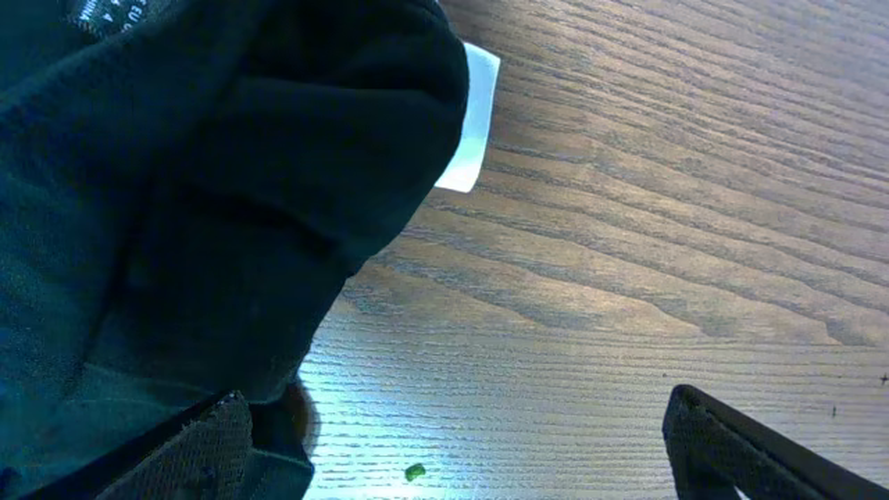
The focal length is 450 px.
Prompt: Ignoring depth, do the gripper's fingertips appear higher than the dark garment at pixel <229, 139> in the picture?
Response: no

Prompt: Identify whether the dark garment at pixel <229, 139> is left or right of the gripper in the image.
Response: left

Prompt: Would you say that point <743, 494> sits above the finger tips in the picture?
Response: no

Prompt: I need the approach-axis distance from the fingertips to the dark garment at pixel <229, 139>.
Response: 49 millimetres

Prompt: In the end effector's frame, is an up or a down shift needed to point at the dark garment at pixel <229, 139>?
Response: up

